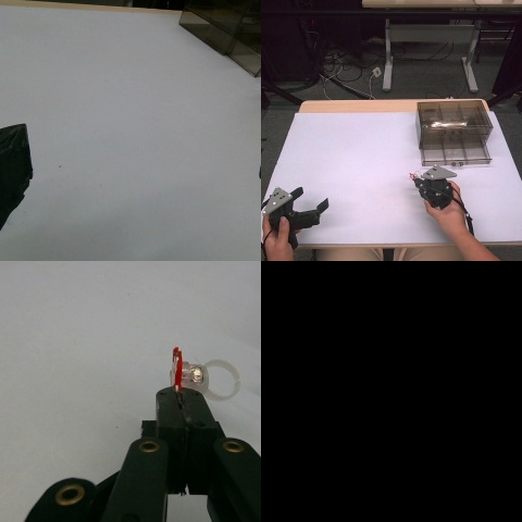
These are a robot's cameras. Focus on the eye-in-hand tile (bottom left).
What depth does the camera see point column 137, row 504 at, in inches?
2.0 in
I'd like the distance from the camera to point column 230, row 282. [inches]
9.4 in
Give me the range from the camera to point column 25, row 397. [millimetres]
174 mm
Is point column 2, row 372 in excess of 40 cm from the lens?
nope
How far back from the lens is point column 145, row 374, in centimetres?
17.8 cm
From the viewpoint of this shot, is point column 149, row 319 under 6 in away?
nope
